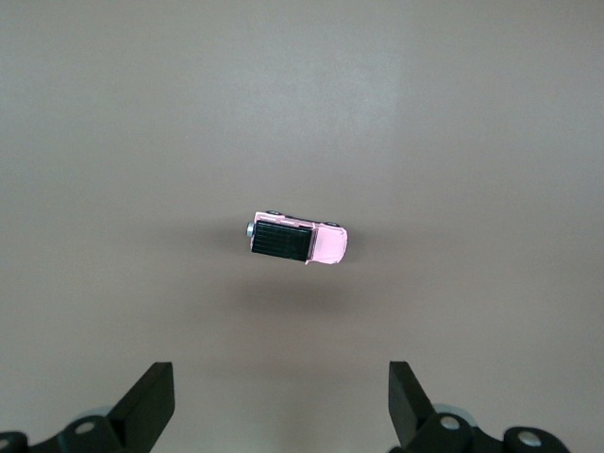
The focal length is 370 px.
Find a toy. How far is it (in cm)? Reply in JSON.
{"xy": [277, 235], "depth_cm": 45.6}
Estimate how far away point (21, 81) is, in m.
0.471
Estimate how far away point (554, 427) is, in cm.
57.2
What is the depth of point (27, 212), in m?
0.503
